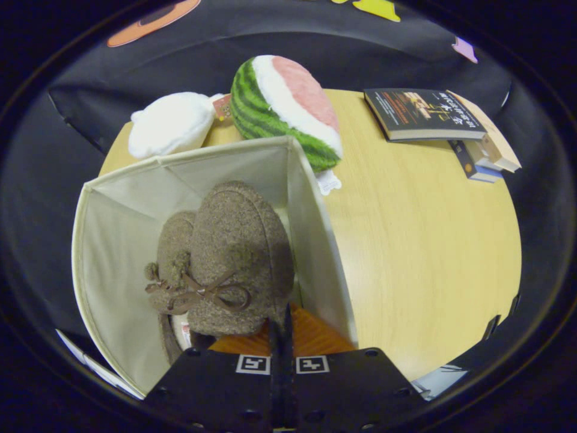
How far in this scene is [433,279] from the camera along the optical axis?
0.232 meters

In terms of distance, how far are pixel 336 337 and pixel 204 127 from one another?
336 millimetres

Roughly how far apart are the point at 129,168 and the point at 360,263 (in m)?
0.289

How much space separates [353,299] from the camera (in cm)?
23.1

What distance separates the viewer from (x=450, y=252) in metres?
0.245

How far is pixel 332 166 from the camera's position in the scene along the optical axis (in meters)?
0.240

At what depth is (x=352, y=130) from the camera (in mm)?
333

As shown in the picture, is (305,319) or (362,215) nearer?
(305,319)

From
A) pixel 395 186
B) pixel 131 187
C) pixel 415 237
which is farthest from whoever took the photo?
pixel 395 186

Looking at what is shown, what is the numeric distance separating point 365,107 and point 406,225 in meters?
0.325

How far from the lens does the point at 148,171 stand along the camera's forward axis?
119mm

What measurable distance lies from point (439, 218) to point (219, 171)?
1.141 feet

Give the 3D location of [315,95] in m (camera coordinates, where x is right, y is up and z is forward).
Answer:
(0.034, 0.178, 0.200)

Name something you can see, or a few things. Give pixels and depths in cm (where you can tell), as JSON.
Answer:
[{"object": "watermelon-slice plush toy", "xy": [282, 108], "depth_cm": 18.7}, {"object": "pale wooden counter", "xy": [427, 252], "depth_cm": 24.8}, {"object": "brown felt shoe", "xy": [240, 259]}, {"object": "open cloth storage box", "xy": [120, 240]}, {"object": "white plush toy", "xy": [171, 123], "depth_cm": 21.8}]

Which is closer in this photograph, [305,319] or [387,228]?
[305,319]

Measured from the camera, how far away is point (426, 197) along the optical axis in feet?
0.927

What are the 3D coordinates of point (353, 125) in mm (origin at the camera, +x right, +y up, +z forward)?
(131, 213, 338)

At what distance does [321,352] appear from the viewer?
0.220ft
